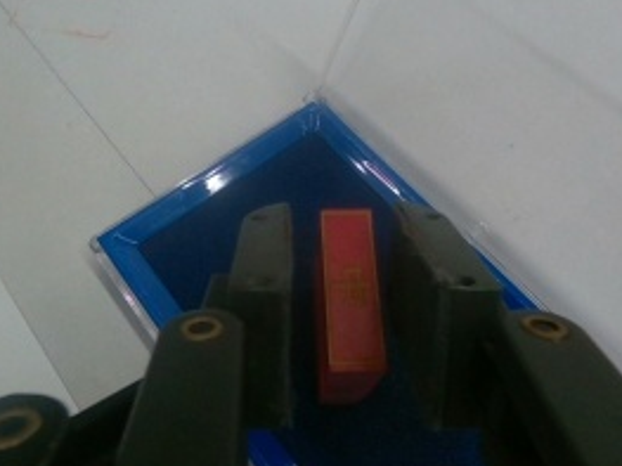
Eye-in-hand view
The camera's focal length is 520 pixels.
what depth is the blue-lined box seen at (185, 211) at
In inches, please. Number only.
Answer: 5.9
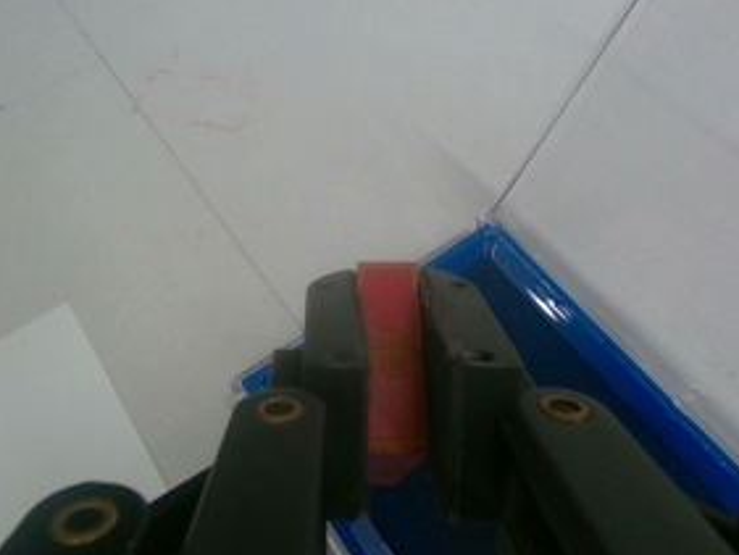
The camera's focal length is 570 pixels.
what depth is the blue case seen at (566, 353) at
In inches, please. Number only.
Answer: 5.7
